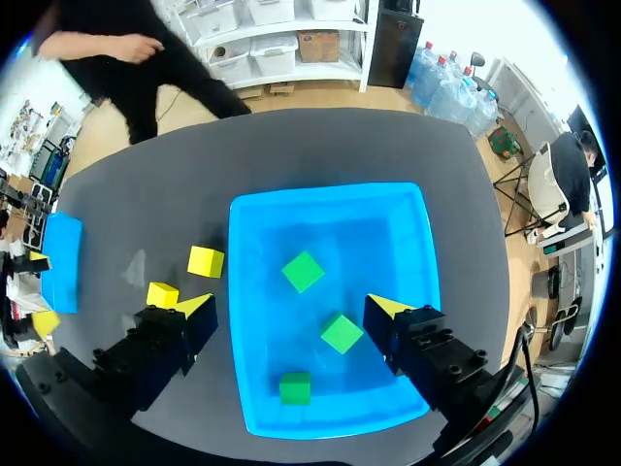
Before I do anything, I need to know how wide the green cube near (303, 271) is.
2.9 centimetres
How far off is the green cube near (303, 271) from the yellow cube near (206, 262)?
10.4 centimetres
